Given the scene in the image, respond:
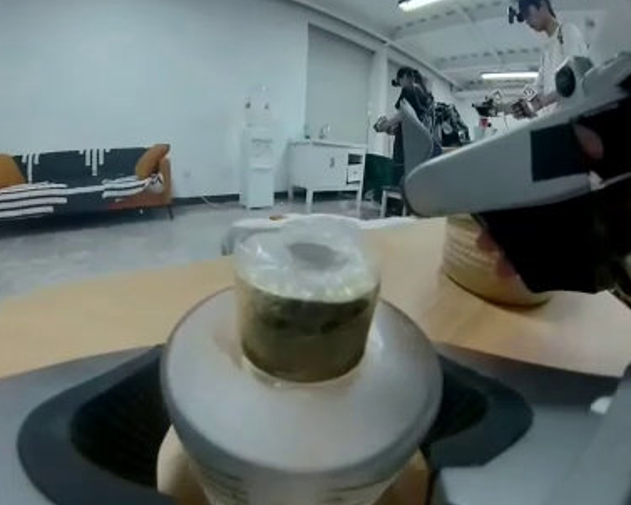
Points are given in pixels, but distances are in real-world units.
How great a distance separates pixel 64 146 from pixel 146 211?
1082 millimetres

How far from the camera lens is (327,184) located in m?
3.279

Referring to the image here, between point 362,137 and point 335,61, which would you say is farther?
point 362,137

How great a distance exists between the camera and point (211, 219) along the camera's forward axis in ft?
6.951

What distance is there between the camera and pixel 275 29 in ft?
8.088

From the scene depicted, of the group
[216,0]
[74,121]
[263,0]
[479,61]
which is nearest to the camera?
[74,121]

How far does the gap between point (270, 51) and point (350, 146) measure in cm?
165.9

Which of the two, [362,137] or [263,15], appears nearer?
[263,15]

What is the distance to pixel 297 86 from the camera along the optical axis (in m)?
2.951

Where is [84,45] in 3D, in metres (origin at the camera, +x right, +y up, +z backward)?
(-2.200, 1.952, -1.348)

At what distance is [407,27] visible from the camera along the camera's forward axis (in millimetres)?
3151

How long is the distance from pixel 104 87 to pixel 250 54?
1708 mm

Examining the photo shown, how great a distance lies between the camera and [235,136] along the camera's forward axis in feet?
8.840

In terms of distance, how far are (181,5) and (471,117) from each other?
6.385 m

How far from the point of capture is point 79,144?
5.592 feet

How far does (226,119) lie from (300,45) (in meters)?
1.537

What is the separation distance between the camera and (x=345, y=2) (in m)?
2.617

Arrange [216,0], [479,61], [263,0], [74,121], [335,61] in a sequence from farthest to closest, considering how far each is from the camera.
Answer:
1. [479,61]
2. [335,61]
3. [263,0]
4. [216,0]
5. [74,121]

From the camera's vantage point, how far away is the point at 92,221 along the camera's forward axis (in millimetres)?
1762

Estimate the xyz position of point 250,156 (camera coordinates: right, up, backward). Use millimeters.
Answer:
(-657, 976, -2378)

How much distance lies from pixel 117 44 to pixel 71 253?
2169 millimetres

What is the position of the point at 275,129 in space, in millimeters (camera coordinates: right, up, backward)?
(-503, 1586, -2979)
